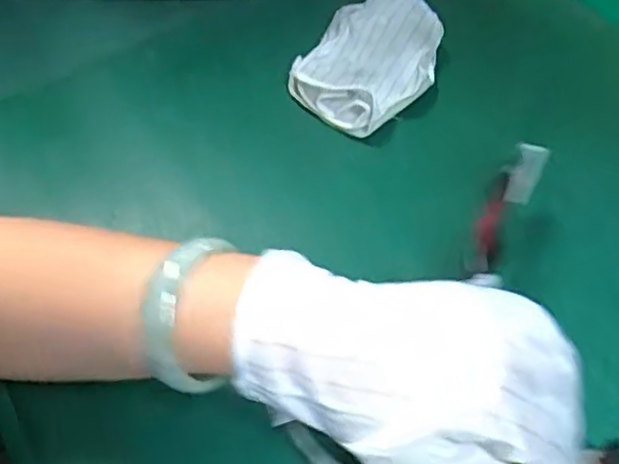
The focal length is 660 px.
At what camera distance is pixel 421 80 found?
46.7 cm

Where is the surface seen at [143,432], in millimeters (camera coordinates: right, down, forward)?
(-87, 105, 347)

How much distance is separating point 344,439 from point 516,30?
399 millimetres

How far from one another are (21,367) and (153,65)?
0.886ft

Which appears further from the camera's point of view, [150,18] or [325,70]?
[150,18]

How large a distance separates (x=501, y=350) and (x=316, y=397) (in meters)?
0.073

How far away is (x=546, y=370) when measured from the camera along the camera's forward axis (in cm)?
25.6

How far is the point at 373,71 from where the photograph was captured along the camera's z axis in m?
0.470

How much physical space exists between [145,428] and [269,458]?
0.068m

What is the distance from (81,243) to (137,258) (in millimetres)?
28

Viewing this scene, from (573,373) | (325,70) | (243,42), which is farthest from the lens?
(243,42)

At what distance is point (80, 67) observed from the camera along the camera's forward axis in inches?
19.92

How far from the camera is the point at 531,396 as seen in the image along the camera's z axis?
0.244 metres

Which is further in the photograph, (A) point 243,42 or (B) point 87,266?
(A) point 243,42

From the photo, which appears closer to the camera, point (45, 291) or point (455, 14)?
point (45, 291)

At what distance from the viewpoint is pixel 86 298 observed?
30.7 centimetres

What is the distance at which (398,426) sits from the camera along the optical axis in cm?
23.9

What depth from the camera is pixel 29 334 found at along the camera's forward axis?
1.015ft

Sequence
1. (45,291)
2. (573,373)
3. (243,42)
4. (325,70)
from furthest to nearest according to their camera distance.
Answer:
(243,42), (325,70), (45,291), (573,373)

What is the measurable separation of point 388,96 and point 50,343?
10.84 inches

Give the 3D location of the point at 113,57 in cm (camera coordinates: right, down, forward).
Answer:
(-15.1, -13.5, 50.7)

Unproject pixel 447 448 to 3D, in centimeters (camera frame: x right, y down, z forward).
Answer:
(5.1, 8.0, 24.3)

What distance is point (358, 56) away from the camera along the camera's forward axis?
0.477m
